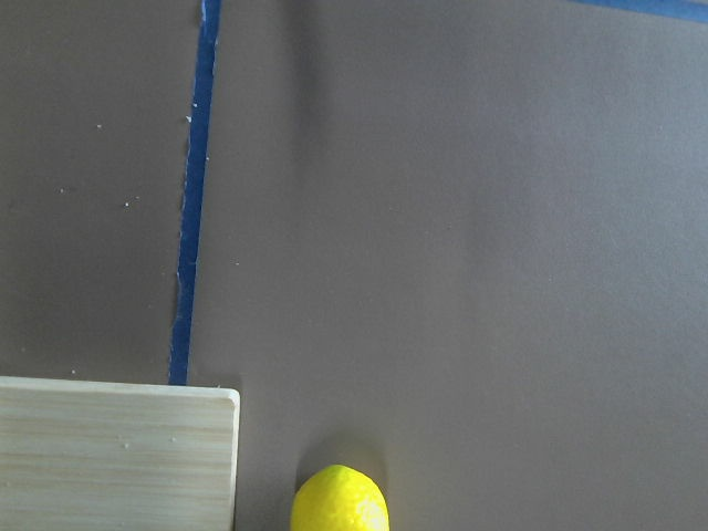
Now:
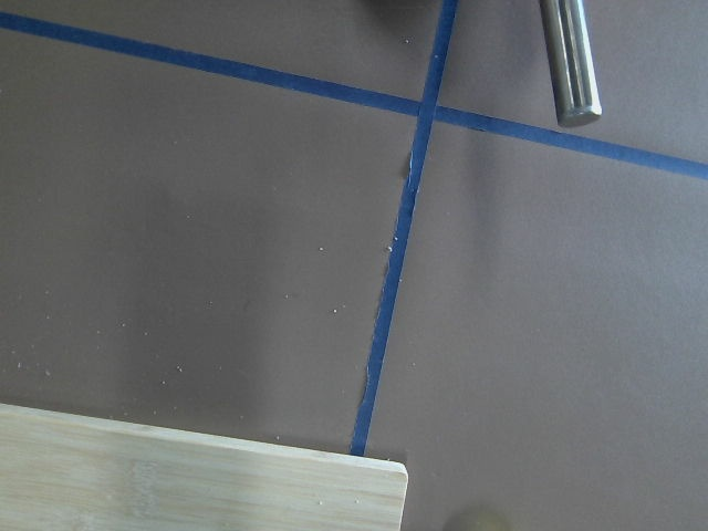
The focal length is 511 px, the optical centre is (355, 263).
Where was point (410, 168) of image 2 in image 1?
[204, 13]
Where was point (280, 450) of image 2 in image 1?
[72, 385]
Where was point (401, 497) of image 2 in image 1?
[229, 429]
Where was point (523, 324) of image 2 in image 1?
[371, 203]
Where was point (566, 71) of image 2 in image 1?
out of view
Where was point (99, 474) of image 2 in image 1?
out of view
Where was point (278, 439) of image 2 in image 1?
[74, 374]
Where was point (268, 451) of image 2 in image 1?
[55, 388]
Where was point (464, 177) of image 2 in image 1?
[274, 20]
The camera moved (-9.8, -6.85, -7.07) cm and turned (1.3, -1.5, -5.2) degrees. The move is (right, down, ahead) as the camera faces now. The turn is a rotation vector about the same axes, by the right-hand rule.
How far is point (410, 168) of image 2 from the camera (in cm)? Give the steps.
Same point in image 1: (204, 13)
Lens distortion: small
Corrected for the turn = (204, 13) rotated by (-1.3, 1.5, 5.2) degrees = (242, 17)
Disparity in x = 242 - 410 = -168 px
Pixels from centre = 242 - 355 = -113 px
Depth = (focal length × move right - pixels from centre × move ahead) / disparity = (511 × (-9.8) - (-113) × (-7.07)) / (-168) = (-5007.8 - 798.91) / (-168) = -5806.71 / (-168) = 34.6 cm
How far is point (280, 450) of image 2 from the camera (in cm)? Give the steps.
Same point in image 1: (72, 385)
Lens distortion: small
Corrected for the turn = (72, 385) rotated by (-1.3, 1.5, 5.2) degrees = (78, 370)
Disparity in x = 78 - 280 = -202 px
Pixels from centre = 78 - 355 = -277 px
Depth = (focal length × move right - pixels from centre × move ahead) / disparity = (511 × (-9.8) - (-277) × (-7.07)) / (-202) = (-5007.8 - 1958.39) / (-202) = -6966.19 / (-202) = 34.5 cm
